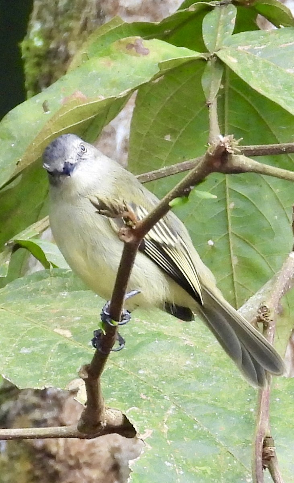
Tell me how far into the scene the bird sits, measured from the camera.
32.8 cm
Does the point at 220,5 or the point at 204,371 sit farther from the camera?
The point at 220,5
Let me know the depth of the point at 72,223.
31.6 cm
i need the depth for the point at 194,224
41.2 cm
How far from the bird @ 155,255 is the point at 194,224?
8.6 cm
